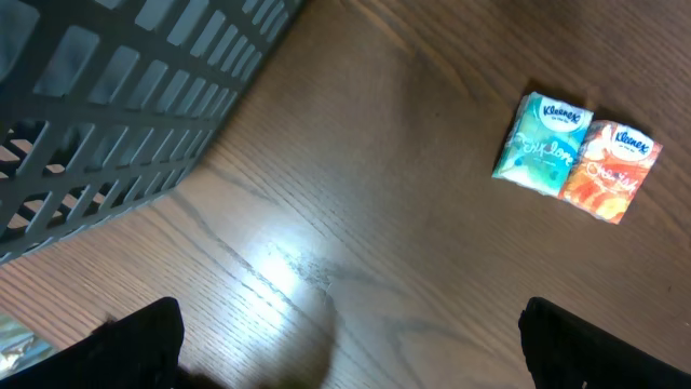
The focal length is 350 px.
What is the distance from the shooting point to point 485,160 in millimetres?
317

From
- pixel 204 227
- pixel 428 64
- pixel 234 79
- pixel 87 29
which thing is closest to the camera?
pixel 87 29

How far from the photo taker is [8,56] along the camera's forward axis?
0.331 ft

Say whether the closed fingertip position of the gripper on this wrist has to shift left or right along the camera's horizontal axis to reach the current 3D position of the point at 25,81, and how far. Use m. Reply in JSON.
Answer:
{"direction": "left", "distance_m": 0.101}

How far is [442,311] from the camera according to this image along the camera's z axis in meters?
0.33

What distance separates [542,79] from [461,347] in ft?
0.84

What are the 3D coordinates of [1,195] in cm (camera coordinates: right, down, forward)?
(-13.2, 0.0, 13.2)

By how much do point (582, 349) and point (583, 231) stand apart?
0.30 metres

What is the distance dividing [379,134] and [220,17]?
0.553ft

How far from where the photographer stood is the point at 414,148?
32.0cm

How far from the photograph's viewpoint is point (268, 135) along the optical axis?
327mm

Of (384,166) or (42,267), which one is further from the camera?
(42,267)

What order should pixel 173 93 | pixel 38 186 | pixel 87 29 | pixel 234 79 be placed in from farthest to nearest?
1. pixel 234 79
2. pixel 173 93
3. pixel 38 186
4. pixel 87 29

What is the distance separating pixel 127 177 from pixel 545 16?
1.149 ft

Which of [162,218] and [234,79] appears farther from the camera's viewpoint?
[162,218]

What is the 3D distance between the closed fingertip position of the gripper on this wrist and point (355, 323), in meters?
0.26

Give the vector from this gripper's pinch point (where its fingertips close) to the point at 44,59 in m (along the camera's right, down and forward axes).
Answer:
(-0.096, -0.077, 0.015)

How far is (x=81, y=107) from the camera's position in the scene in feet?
0.46

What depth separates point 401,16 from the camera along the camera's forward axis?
0.31 metres

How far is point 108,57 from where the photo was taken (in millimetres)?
134

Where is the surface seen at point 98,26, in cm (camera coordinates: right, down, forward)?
(-8.7, -5.9, 12.1)

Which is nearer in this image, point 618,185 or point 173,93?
point 173,93

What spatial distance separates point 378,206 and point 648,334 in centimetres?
27.8

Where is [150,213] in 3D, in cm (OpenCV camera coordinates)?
(-19.5, 1.8, 34.3)

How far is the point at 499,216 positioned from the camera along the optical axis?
1.053 feet

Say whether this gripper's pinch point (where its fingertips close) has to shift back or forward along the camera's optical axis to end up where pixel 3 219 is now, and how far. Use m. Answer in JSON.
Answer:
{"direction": "forward", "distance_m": 0.043}

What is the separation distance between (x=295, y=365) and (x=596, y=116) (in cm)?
36.5
